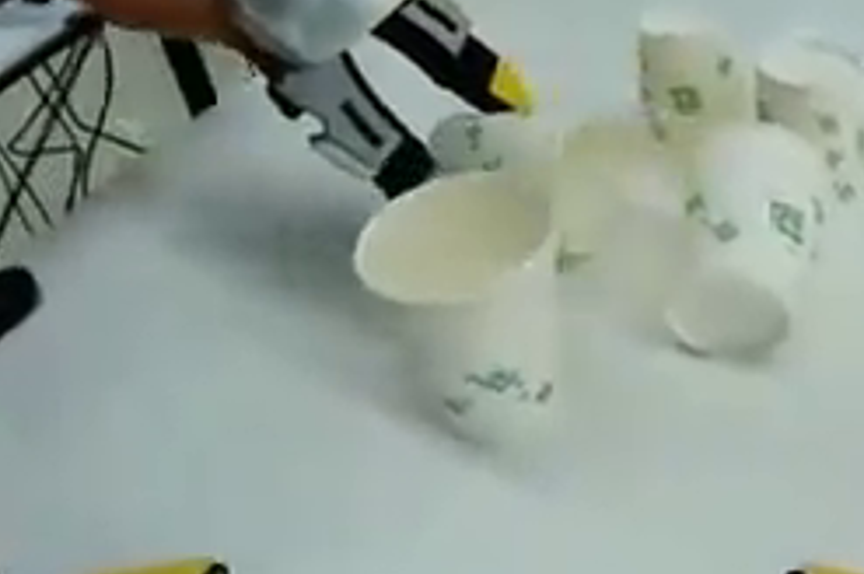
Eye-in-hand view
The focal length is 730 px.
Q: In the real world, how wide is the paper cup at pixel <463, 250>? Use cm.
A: 5.6 cm
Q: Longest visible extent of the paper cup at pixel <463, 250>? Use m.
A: 0.101 m
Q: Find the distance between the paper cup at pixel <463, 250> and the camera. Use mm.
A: 275 mm
